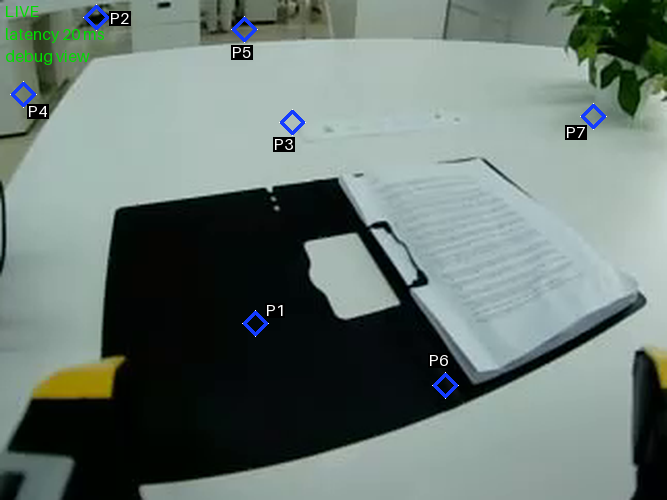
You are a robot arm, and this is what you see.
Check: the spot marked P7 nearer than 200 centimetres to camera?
Yes.
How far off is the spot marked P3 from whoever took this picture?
Around 65.9 centimetres.
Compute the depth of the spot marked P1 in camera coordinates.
Around 35.6 centimetres.
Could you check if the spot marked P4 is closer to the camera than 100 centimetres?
No.
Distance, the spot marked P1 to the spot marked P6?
Around 15.8 centimetres.
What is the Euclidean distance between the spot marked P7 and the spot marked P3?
Around 63.0 centimetres.
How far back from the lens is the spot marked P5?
Around 434.5 centimetres.
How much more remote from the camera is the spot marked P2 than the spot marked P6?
Around 426.5 centimetres.
